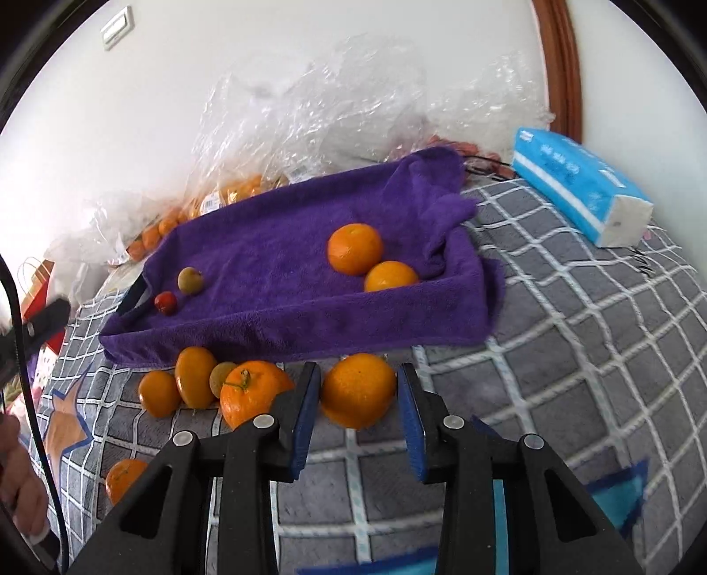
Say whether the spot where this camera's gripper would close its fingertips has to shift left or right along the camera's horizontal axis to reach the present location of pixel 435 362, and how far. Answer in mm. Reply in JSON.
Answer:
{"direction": "right", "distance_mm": 41}

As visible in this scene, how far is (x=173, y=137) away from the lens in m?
0.354

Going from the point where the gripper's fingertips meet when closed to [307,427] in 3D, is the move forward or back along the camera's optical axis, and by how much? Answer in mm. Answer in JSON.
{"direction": "back", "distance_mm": 45}

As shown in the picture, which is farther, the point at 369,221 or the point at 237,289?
the point at 369,221

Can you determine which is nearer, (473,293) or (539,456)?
(539,456)

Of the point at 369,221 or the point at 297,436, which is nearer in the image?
the point at 297,436

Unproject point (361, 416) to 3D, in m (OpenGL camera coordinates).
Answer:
(0.001, -0.047, -0.103)

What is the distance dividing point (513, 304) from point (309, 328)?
0.121m

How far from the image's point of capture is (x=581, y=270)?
0.145 meters

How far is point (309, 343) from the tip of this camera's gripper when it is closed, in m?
0.040

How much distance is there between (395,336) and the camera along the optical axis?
146 mm

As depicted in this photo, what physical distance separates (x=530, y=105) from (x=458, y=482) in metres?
0.444

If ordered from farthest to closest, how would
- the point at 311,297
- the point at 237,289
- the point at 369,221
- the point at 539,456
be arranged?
1. the point at 369,221
2. the point at 237,289
3. the point at 311,297
4. the point at 539,456

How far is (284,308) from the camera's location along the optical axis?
14.4 centimetres

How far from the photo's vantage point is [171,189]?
1.396ft

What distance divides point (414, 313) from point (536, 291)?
83 millimetres

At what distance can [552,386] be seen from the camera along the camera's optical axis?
10.5cm

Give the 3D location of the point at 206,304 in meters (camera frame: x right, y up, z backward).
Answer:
(-0.137, -0.003, -0.218)

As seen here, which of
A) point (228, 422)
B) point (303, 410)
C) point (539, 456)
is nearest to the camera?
point (539, 456)

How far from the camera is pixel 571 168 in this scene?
162 millimetres

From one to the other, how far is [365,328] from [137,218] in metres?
0.438

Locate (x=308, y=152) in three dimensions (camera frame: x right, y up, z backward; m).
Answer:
(-0.063, 0.188, -0.305)

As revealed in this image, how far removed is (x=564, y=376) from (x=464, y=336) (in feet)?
0.201

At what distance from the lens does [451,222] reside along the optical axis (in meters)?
0.165

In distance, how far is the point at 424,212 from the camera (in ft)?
0.658

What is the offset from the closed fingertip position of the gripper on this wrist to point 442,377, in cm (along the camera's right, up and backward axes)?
(4.3, -0.3, -0.5)

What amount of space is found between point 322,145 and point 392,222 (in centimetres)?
15.5
